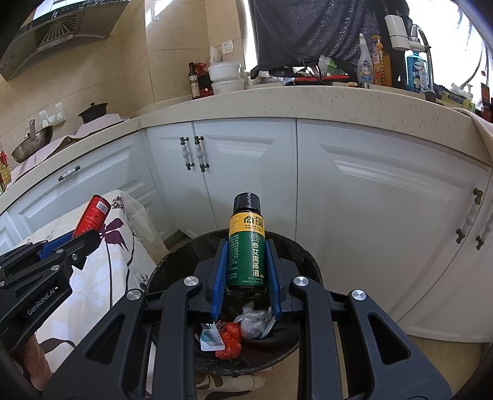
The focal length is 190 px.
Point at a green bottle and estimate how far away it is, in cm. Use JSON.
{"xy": [245, 270], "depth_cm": 9.8}
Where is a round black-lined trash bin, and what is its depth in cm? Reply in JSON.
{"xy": [182, 261], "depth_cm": 33.2}
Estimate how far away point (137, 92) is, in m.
0.885
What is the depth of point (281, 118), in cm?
36.5
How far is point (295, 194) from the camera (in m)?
0.444
